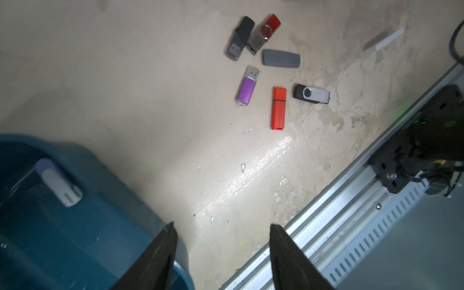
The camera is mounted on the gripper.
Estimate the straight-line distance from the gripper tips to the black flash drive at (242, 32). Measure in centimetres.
roughly 22.0 centimetres
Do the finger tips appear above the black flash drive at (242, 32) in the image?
no
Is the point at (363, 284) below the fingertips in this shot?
yes
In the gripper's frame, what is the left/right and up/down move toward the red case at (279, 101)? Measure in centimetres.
right 7.6 centimetres and up 3.2 centimetres
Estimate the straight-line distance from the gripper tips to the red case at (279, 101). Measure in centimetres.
roughly 18.3 centimetres
